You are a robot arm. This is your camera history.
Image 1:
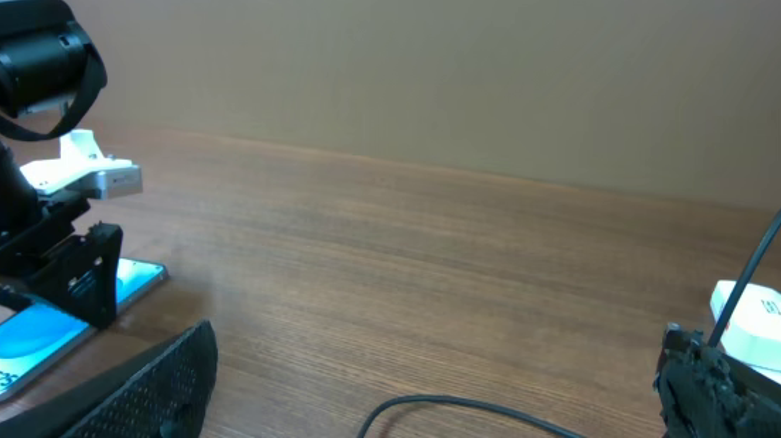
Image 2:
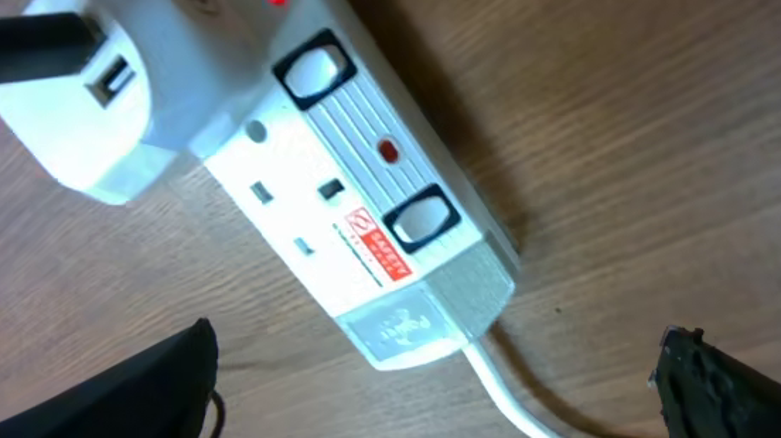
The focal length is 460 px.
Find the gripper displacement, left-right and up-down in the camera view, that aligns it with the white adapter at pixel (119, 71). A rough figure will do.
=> left 7 cm, up 5 cm
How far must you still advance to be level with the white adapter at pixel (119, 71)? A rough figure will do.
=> ~3 cm
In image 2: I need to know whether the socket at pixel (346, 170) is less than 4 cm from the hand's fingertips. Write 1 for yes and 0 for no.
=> 0
